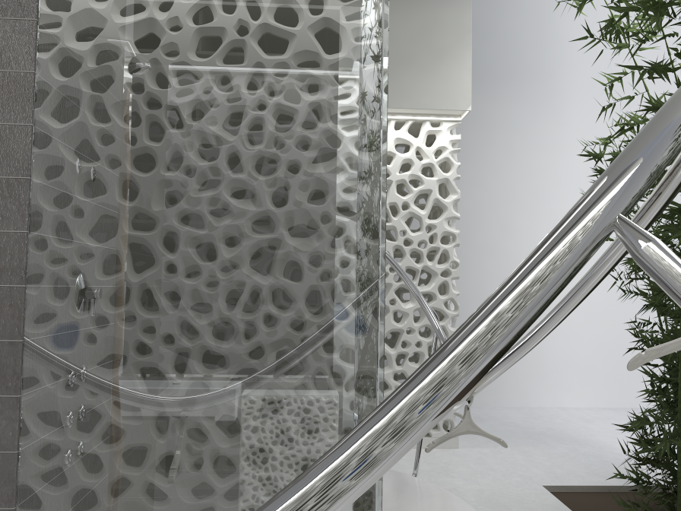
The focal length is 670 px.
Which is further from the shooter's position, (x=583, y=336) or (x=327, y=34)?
(x=583, y=336)

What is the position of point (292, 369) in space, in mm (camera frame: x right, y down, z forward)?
(-118, 284, 1679)

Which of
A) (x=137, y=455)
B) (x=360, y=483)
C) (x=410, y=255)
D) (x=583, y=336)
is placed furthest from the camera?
(x=583, y=336)

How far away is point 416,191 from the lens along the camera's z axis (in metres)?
6.44

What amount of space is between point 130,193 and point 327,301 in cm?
56

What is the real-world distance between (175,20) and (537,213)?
25.3ft

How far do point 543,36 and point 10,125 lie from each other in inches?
333

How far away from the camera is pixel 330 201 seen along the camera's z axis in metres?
1.70

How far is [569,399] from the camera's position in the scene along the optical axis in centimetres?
871

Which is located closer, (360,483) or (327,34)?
(360,483)

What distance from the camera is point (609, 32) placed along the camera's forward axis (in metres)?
4.53

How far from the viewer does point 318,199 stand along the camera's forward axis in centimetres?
170

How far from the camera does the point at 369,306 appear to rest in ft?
5.57

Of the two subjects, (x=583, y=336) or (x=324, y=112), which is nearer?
(x=324, y=112)

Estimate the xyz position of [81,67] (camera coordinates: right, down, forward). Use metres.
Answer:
(-0.65, -0.47, 1.69)

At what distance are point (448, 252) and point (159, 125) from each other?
497 cm

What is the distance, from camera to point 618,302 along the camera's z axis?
8.80 metres

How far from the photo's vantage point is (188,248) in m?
1.68

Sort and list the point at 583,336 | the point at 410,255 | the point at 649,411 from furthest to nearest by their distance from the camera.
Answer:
the point at 583,336 → the point at 410,255 → the point at 649,411

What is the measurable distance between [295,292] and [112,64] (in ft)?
2.41

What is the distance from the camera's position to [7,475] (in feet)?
5.36

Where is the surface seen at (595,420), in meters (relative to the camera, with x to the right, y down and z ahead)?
(2.97, 1.92, 7.87)

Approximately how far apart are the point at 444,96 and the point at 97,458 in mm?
5077
